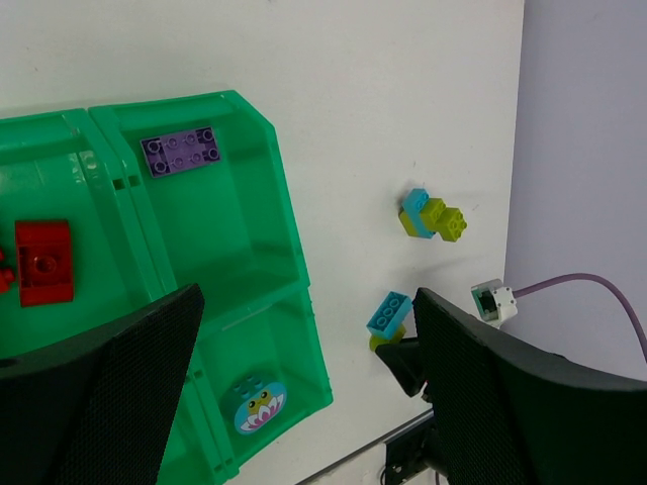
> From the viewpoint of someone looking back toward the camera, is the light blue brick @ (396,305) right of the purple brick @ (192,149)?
No
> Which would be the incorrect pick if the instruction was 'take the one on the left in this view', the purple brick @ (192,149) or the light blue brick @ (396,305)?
The light blue brick
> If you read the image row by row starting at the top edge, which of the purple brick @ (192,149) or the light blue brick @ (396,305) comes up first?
The purple brick
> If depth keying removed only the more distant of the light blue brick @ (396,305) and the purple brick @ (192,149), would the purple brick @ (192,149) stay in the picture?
Yes
